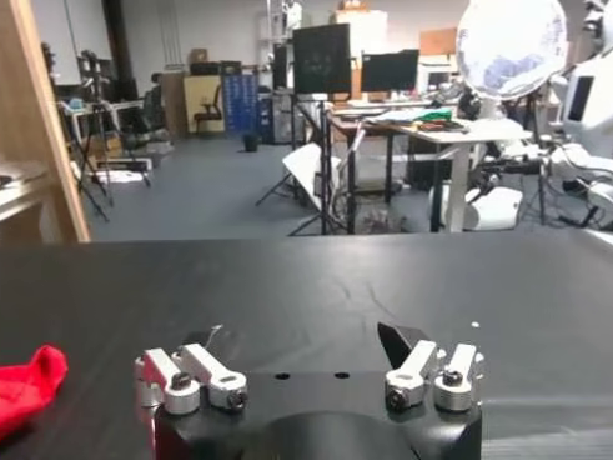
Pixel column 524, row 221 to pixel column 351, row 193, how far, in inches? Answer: 50.8 in
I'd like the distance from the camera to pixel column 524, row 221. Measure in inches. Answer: 108.1 in
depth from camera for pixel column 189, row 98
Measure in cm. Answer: 650.8 cm
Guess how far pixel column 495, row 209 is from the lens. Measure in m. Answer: 2.586 m
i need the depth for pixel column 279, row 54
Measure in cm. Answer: 288.1 cm
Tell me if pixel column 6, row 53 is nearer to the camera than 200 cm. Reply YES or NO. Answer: YES
